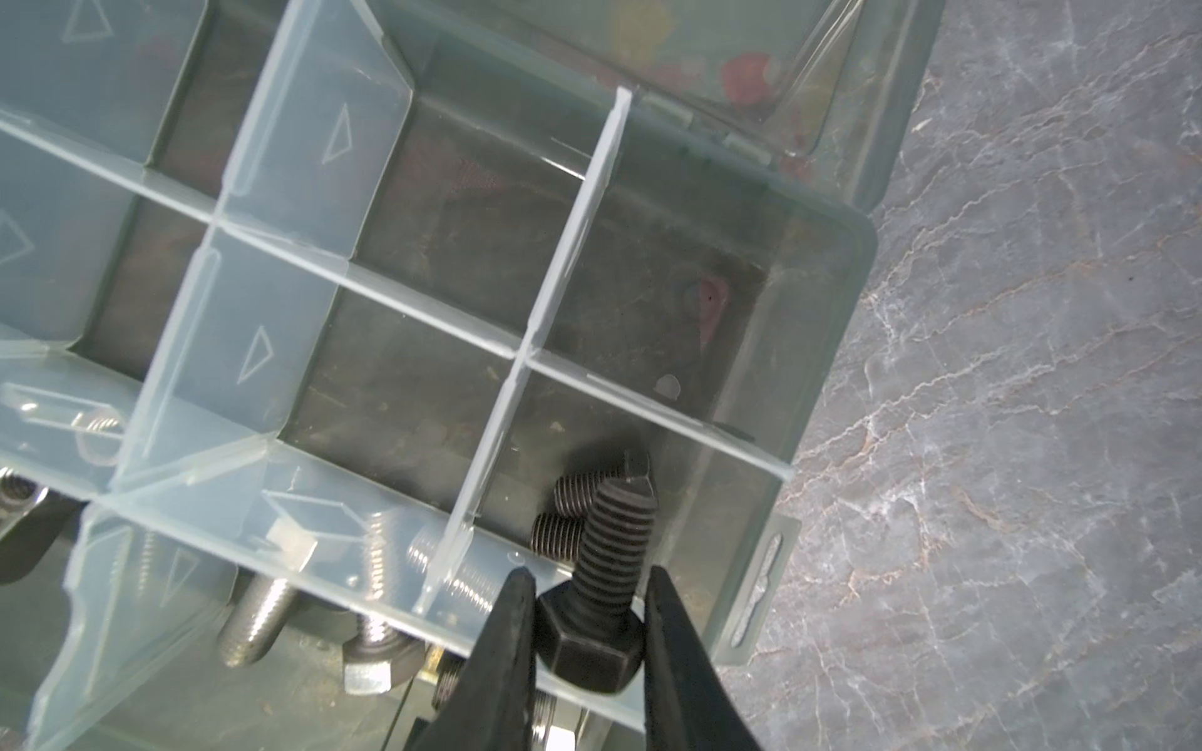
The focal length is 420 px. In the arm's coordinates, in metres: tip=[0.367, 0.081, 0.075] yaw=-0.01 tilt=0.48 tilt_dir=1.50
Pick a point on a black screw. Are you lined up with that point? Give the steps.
Black screw: at (557, 533)
Going straight down, the gripper lands at: (586, 599)
Offset right in the picture ≈ -0.008 m
Offset up in the picture ≈ -0.004 m
Picture right, in the arm's axes = (cos(yaw), sin(yaw)) = (cos(-0.01), sin(-0.01)) = (1.000, -0.010)
Picture up, in the arm's axes = (-sin(yaw), cos(yaw)) = (0.010, 1.000)
Move = offset right · picture right + offset up · picture up = -0.008 · (1.000, -0.010) + (-0.004) · (0.010, 1.000) = (-0.008, -0.004) m
Target = tip + move = (0.367, 0.081) + (-0.008, -0.004) = (0.359, 0.077) m
Distance to move = √((-0.008)² + (-0.004)²) = 0.009 m
Lined up (within 0.02 m)? 0.009 < 0.02, so yes
